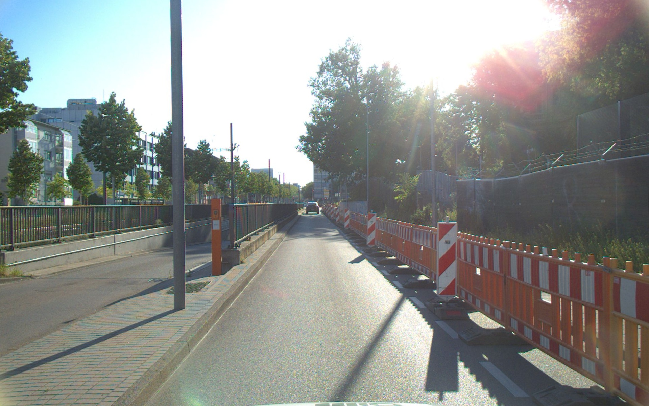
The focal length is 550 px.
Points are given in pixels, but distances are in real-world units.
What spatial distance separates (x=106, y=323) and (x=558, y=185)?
11964 mm

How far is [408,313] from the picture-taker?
25.8 feet

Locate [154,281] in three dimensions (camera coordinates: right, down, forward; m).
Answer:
(-3.81, 1.69, 11.87)

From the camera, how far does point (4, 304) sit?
29.1ft

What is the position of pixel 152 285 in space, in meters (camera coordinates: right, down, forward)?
(-3.64, 1.68, 11.25)

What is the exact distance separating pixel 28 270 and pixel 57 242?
1987 mm

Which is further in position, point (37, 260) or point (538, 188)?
point (538, 188)

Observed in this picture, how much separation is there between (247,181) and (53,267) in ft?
164

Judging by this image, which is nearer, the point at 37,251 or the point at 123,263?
the point at 37,251

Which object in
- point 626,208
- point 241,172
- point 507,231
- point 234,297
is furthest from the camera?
point 241,172

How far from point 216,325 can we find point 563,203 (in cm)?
1060

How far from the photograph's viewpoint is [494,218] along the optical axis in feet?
60.4

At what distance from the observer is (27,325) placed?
7.29m

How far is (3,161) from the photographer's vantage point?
249 feet

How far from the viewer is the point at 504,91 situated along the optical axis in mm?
51441

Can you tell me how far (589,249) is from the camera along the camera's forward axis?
1096 cm

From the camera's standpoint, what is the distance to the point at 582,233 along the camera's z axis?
12.3m

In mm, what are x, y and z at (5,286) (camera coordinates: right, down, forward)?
(-6519, 1660, 10979)

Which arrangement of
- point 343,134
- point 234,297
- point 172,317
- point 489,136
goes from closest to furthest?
point 172,317 < point 234,297 < point 489,136 < point 343,134

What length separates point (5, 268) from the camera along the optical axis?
1219cm

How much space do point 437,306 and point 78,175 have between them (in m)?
51.9

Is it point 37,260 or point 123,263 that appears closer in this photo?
point 37,260

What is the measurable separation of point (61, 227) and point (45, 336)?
10.6m
